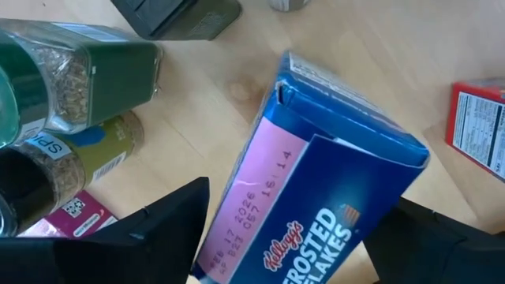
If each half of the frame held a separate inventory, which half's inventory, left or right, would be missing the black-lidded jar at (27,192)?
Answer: right
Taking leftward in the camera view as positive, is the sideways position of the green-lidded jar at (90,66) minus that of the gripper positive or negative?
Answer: positive
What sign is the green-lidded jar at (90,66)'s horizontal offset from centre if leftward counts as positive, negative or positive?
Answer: positive
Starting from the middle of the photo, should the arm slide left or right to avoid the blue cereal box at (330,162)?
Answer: left
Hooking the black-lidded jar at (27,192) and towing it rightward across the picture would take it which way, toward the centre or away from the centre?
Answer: toward the centre
